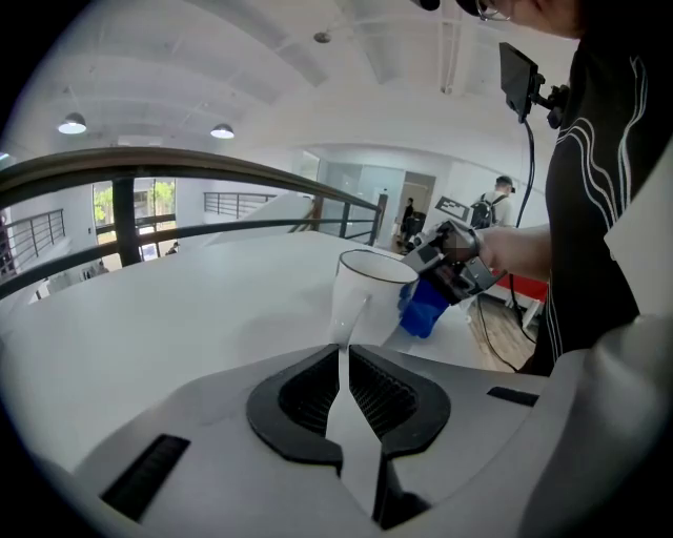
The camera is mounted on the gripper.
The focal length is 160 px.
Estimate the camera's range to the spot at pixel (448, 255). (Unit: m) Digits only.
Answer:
0.196
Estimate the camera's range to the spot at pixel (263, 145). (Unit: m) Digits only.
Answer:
3.391
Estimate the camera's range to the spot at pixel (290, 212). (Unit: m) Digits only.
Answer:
2.791
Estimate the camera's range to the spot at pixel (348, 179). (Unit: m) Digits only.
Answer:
4.333
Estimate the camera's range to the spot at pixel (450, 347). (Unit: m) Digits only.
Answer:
0.201
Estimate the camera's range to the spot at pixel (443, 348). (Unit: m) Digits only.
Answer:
0.198
